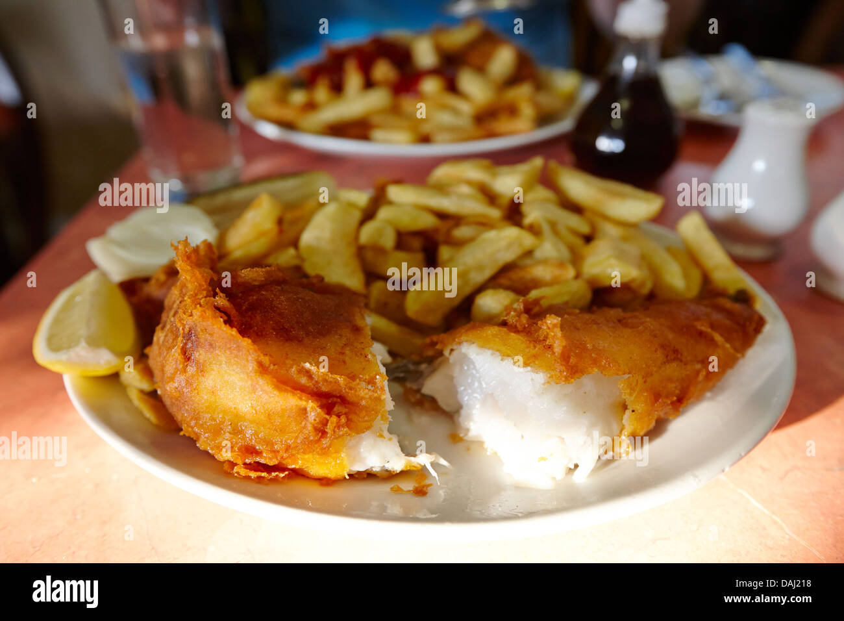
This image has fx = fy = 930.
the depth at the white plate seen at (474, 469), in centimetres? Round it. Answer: 36 cm.
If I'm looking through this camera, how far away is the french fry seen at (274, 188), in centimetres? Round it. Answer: 50 cm.
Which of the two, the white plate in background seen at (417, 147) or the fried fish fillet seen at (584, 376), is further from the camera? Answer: The white plate in background.
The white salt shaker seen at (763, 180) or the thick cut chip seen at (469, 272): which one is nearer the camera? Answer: The thick cut chip.
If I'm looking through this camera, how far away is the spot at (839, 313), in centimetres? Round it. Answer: 49 cm.
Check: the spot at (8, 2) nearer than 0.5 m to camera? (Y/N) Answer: N.
